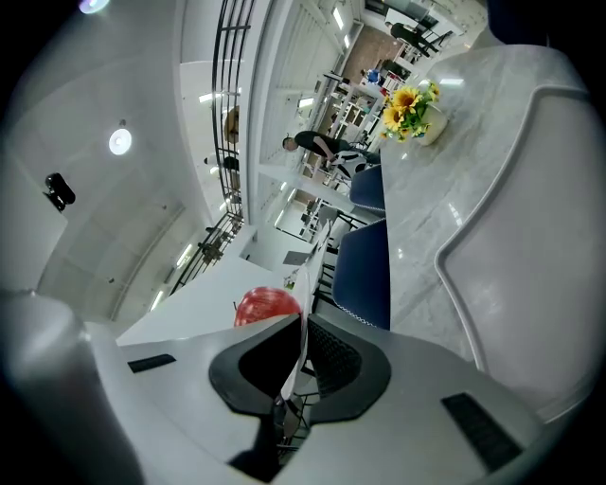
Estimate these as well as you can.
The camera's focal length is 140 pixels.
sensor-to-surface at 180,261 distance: 17.3 feet.
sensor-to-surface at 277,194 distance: 18.5 feet.
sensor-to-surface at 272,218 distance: 21.1 feet.
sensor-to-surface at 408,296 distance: 0.8 feet.
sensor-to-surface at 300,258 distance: 4.5 feet.
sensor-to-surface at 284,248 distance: 19.1 feet.
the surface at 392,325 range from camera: 0.8 feet.
